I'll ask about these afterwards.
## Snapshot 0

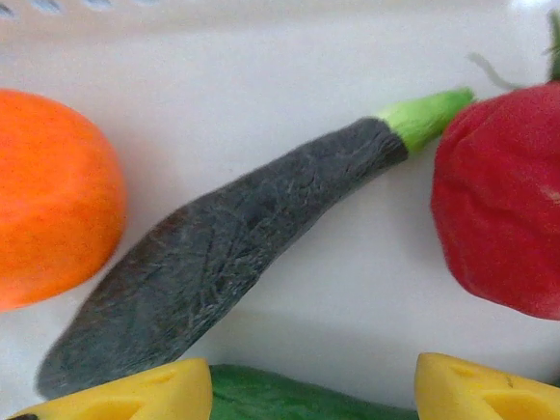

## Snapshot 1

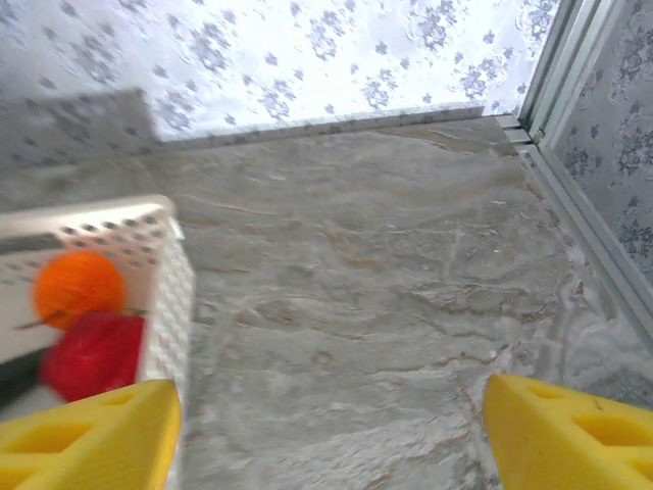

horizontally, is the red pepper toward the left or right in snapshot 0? right
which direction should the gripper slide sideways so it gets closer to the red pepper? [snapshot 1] left
